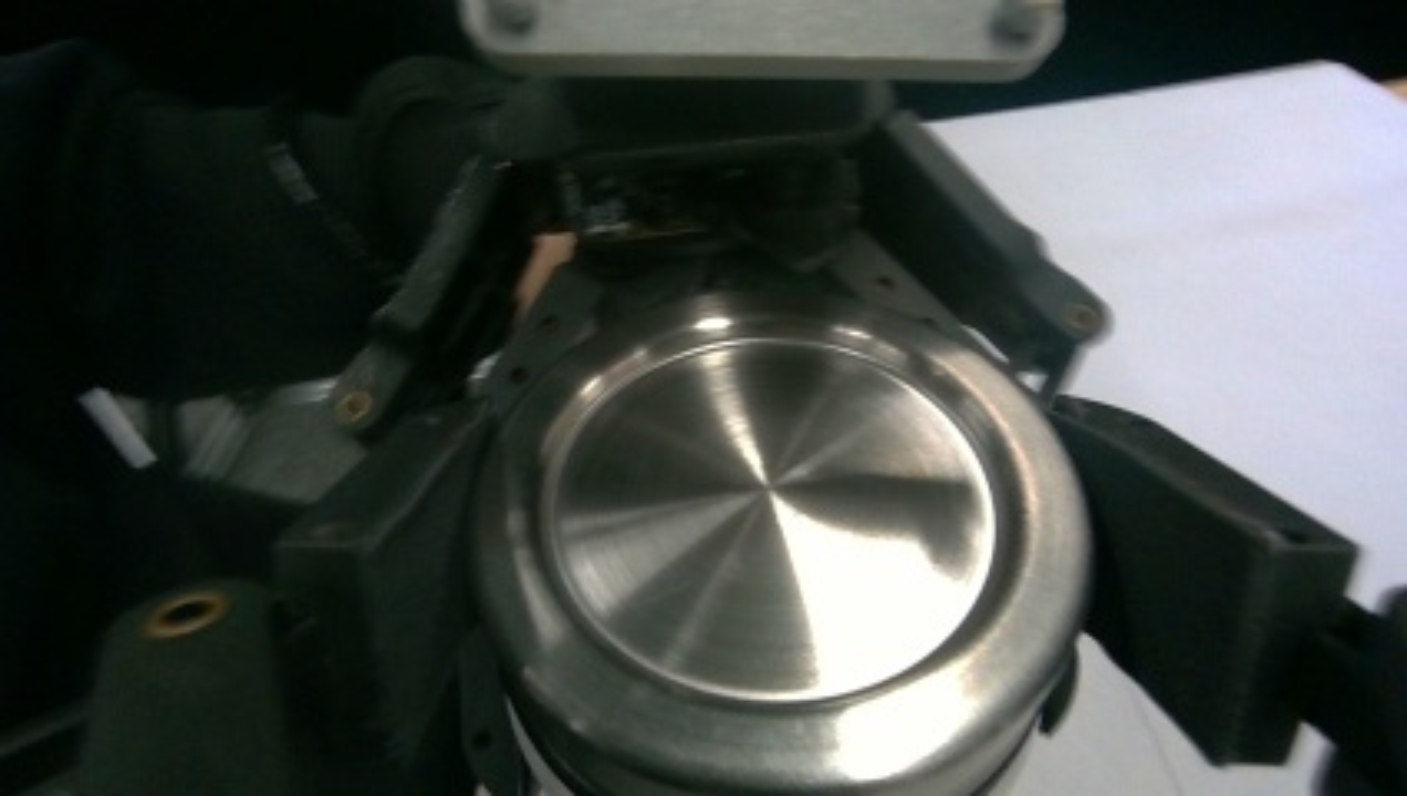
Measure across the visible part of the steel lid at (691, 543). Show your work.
Actual size: about 6.7 cm
Opposite edges: (476, 543), (1086, 543)
Apparent size = 1086 - 476 = 610 px
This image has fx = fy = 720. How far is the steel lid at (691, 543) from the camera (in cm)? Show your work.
Distance from the camera = focal length * actual size / apparent size = 720 * 6.7 / 610 = 7.9 cm
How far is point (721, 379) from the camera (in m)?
0.093
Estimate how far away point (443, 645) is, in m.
0.078
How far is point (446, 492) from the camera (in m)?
0.079
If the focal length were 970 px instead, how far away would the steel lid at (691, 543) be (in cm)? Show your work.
Distance from the camera = focal length * actual size / apparent size = 970 * 6.7 / 610 = 10.7 cm
